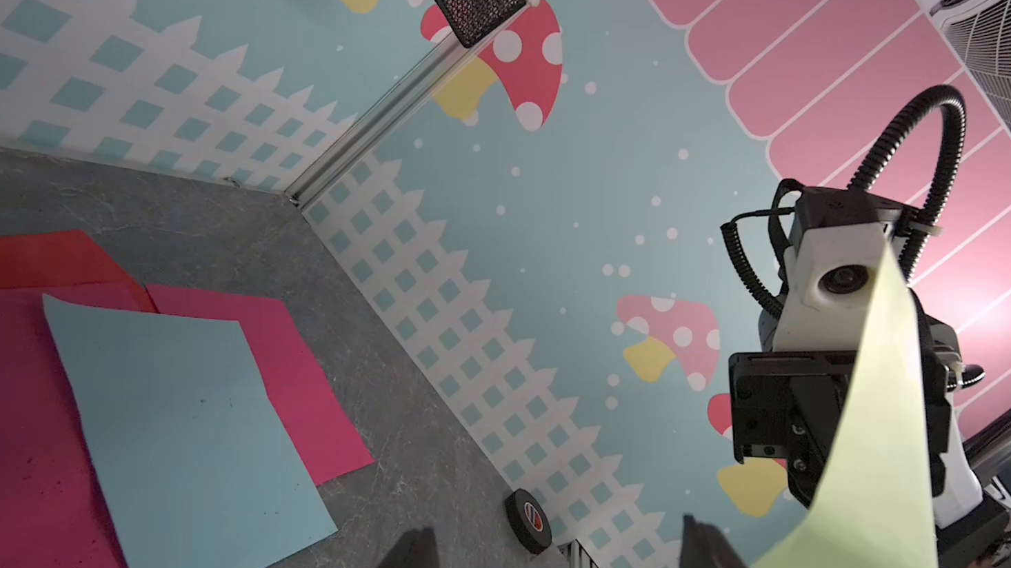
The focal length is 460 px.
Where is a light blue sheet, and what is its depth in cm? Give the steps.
Location: (212, 498)
Edge pixels: (92, 461), (263, 385)
Apparent size = sqrt((263 - 92)^2 + (461 - 385)^2) = 187 px
Physical size ≈ 14.1 cm
Distance from the camera = focal length * physical size / apparent size = 460 * 14.1 / 187 = 34.7 cm
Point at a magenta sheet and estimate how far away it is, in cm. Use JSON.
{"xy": [23, 449], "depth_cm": 25.1}
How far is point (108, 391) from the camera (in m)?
0.31
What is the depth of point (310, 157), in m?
0.74
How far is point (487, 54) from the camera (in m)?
0.76
